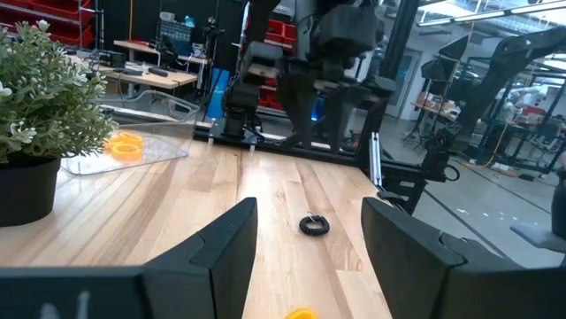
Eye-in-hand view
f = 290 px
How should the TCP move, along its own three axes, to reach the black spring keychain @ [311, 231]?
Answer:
right by 3.0 cm, then down by 19.9 cm, then forward by 28.6 cm
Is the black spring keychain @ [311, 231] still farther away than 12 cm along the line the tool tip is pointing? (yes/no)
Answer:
yes
